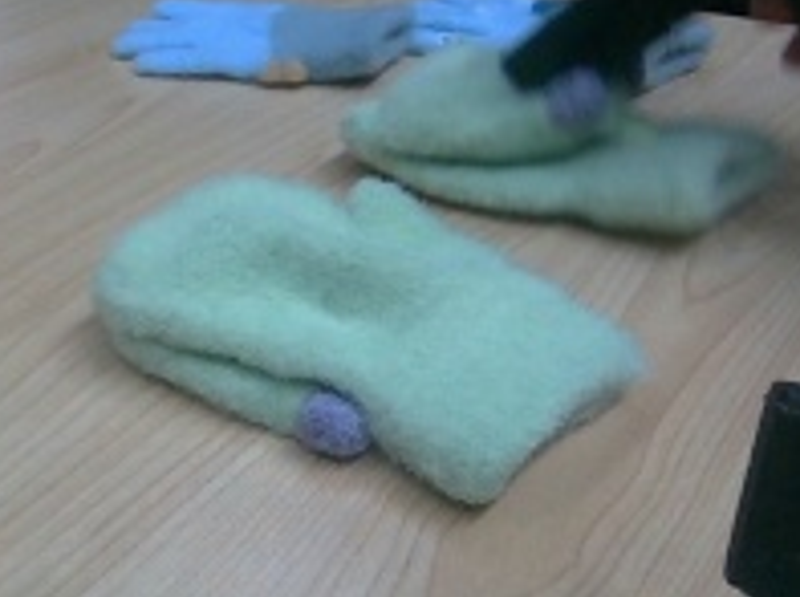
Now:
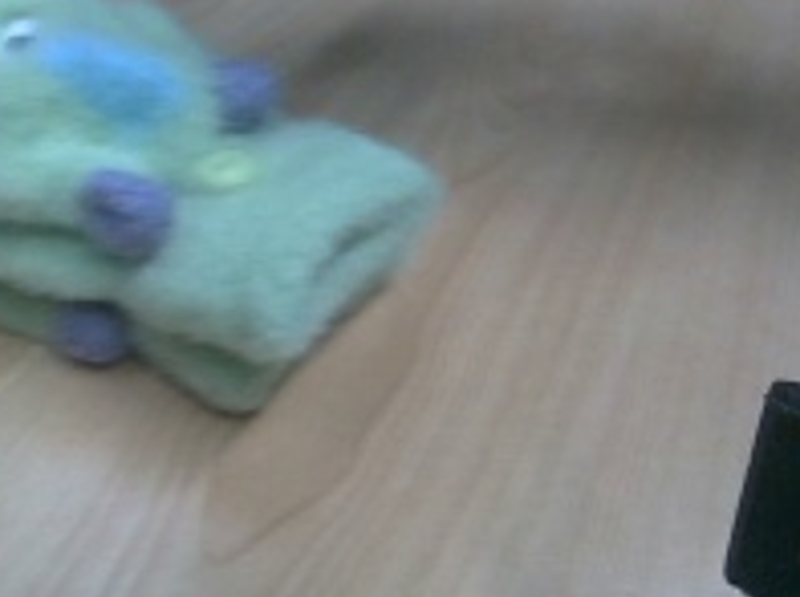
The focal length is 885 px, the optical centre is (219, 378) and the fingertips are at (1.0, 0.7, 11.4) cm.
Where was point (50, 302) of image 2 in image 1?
[292, 397]
